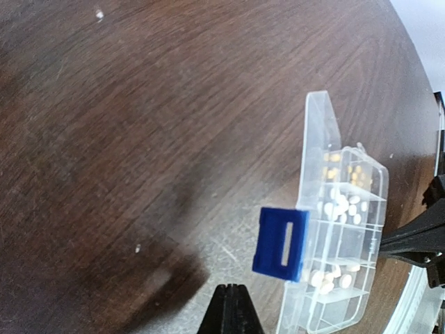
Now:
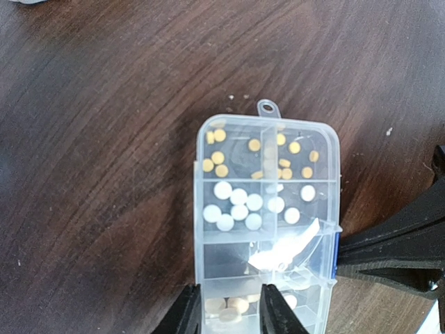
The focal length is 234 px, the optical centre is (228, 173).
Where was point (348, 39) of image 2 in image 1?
[376, 90]
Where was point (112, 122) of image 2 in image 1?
[269, 112]
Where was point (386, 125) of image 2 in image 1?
[390, 151]
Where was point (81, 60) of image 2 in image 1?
[239, 46]
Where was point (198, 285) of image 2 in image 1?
on the gripper
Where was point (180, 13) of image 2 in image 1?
[302, 42]
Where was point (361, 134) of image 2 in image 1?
[380, 155]
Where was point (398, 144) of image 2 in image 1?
[394, 164]
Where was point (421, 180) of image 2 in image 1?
[403, 190]
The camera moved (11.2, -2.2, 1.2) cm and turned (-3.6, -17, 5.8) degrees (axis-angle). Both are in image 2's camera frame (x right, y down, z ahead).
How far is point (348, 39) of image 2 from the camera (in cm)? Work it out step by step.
In image 1: (376, 90)
Lens distortion: too large to triangulate
Depth by eye ≈ 13.1 cm
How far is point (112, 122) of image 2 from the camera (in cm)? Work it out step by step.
In image 1: (269, 112)
Lens distortion: too large to triangulate
Depth by eye ≈ 10.2 cm
